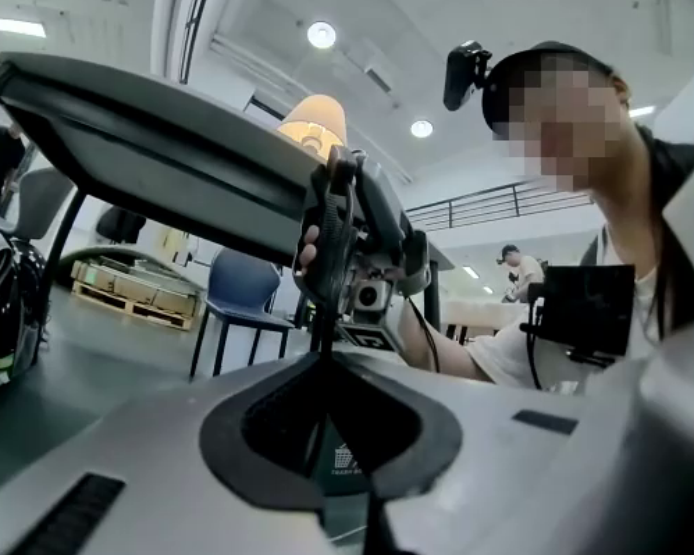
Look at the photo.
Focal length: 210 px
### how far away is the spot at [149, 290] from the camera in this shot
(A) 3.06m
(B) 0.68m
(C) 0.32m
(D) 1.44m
D

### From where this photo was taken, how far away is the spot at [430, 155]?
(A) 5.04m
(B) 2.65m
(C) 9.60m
A

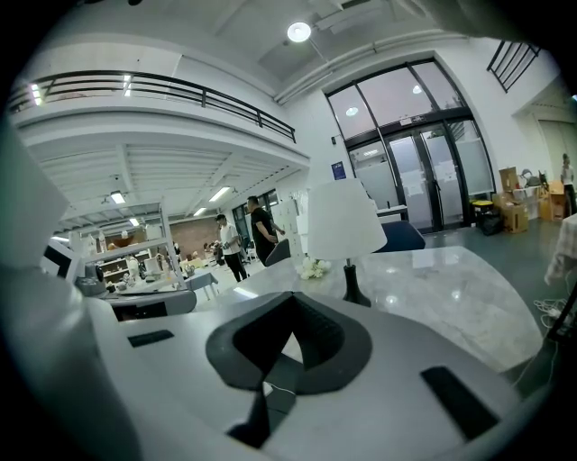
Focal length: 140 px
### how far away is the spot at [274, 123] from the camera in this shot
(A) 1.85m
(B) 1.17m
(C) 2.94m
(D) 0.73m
C

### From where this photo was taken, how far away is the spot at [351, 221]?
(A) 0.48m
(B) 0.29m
B

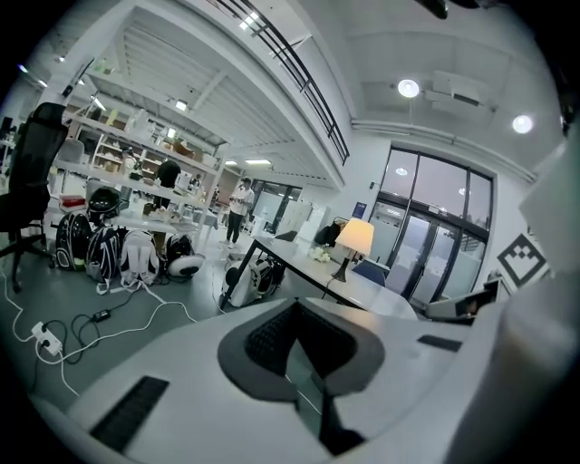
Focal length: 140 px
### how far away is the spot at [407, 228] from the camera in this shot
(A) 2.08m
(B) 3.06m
B

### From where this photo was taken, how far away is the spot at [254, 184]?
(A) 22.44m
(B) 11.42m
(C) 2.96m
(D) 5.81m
D

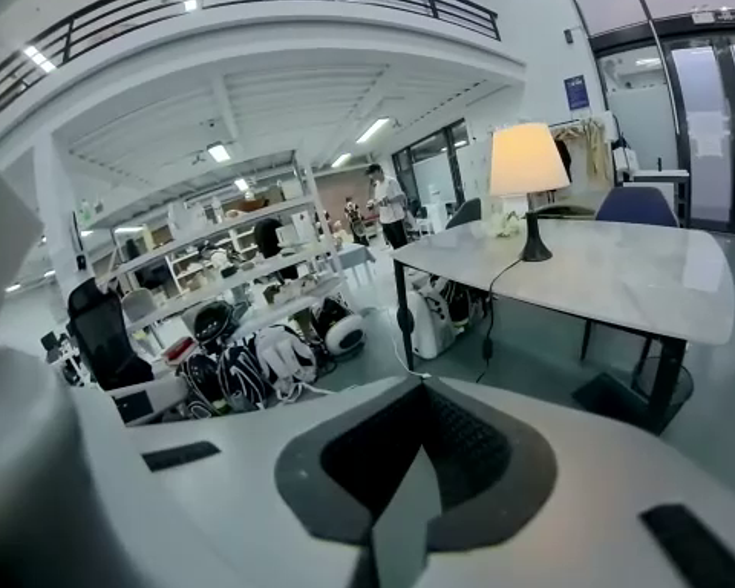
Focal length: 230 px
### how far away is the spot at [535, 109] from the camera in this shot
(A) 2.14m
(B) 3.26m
A

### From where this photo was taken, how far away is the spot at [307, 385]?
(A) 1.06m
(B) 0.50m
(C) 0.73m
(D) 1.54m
D

